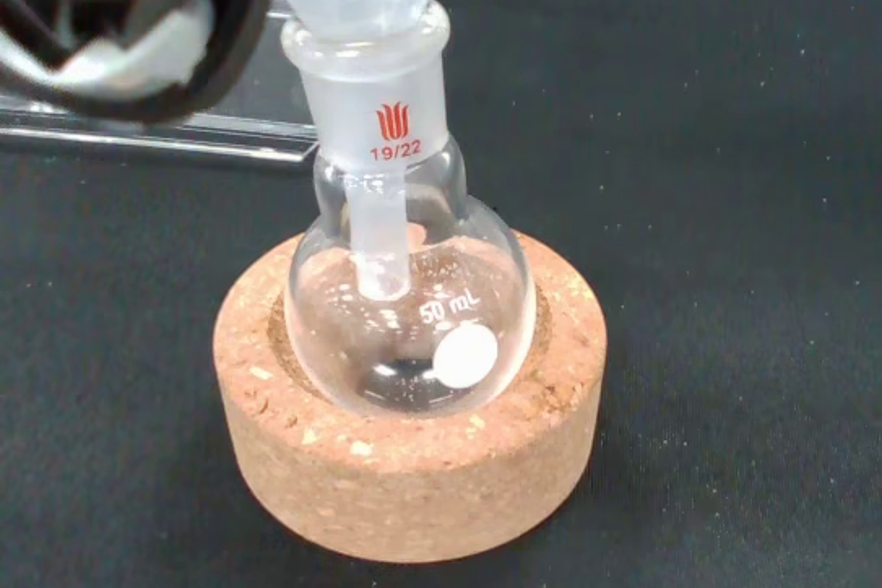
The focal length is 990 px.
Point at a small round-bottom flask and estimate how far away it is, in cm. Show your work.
Location: (410, 294)
Opposite edges: (373, 43), (425, 414)
Size in pixels = sqrt((425 - 373)**2 + (414 - 43)**2) = 375 px
Physical size ~ 6.5 cm
Distance from the camera = focal length * physical size / size in pixels = 990 * 6.5 / 375 = 17.2 cm
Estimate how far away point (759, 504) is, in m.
0.210
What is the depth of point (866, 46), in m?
0.375
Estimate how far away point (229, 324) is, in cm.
19.8
